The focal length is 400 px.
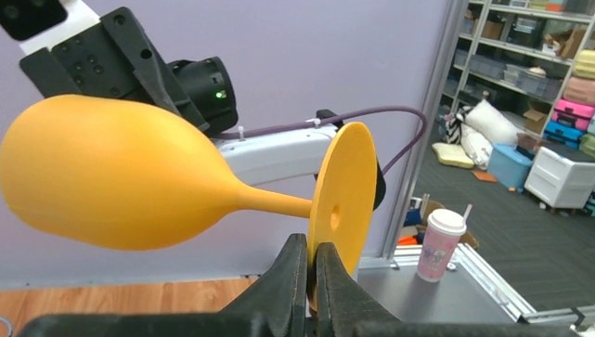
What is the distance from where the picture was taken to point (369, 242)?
1.027 metres

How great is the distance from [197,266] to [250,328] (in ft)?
3.008

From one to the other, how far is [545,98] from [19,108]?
177.28 inches

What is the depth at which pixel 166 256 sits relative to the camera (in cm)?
88.6

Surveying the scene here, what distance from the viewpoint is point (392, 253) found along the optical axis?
40.94 inches

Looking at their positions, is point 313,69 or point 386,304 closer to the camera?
point 313,69

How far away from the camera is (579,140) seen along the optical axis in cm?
367.1

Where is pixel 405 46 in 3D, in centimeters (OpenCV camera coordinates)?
(22.2, -24.9, 83.2)

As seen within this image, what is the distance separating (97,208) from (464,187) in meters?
3.916

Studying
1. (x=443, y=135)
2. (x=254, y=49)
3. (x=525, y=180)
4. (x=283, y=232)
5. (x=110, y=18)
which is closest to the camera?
(x=110, y=18)

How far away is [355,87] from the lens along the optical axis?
33.21 inches

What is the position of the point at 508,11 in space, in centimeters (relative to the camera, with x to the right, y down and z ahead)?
(230.8, -171.4, 438.0)

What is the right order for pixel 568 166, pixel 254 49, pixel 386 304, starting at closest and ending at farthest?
pixel 254 49, pixel 386 304, pixel 568 166

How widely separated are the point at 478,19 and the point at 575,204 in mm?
2570

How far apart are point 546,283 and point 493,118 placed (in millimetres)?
2271

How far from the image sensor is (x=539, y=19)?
433.0 cm

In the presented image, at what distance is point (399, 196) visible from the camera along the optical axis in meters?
0.981

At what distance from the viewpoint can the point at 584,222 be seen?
337.6cm

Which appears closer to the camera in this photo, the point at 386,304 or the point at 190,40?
the point at 190,40

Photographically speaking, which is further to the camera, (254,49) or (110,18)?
(254,49)

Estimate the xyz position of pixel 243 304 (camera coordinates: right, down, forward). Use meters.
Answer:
(-0.011, 0.029, 0.082)

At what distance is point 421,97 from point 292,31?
32.9cm

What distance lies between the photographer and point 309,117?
0.844 metres
